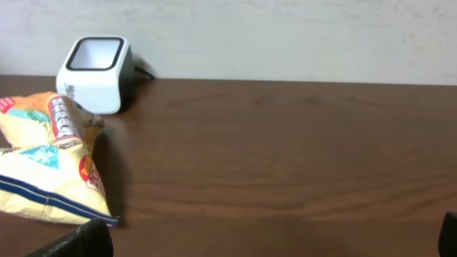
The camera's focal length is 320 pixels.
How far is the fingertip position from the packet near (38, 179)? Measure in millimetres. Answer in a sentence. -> That's about 285 mm.
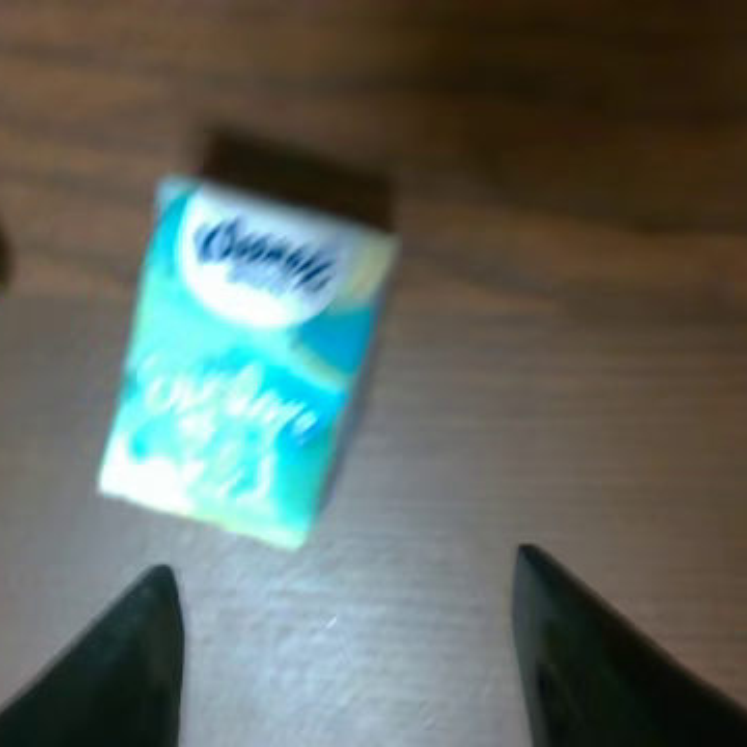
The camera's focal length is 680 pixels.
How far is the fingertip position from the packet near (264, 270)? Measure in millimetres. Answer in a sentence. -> That's about 74 mm.
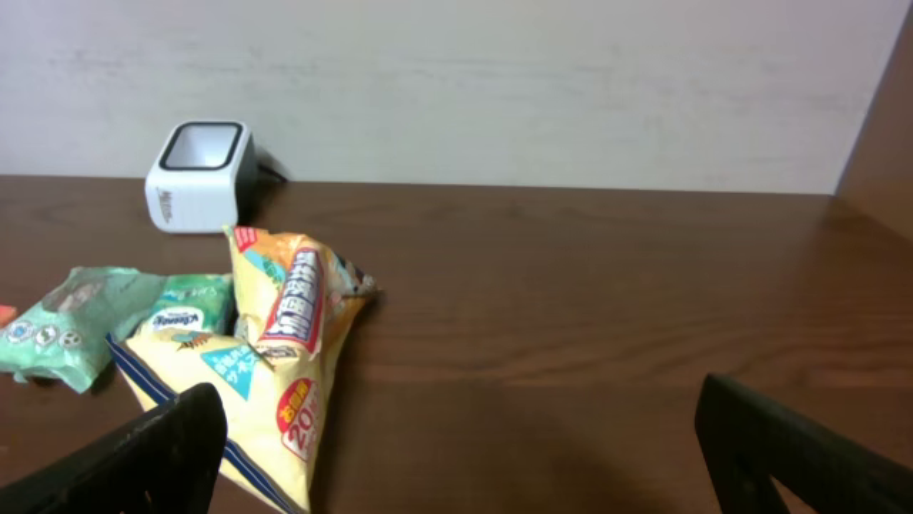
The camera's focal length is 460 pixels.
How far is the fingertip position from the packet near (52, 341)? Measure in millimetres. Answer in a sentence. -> That's about 320 mm.
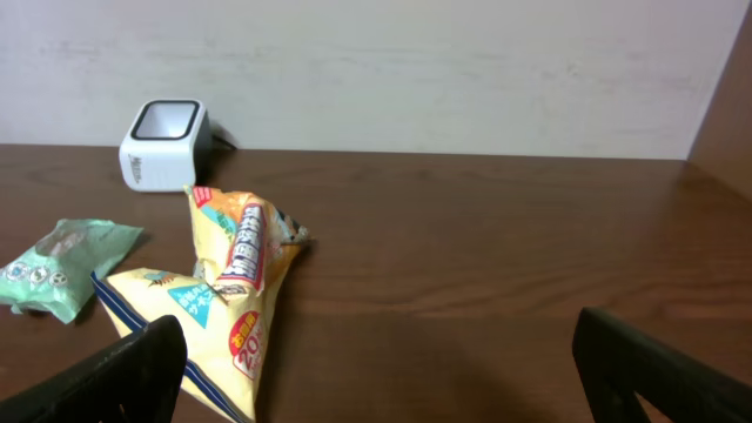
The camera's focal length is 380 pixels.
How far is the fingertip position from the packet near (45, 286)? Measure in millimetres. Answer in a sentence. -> That's about 317 mm.
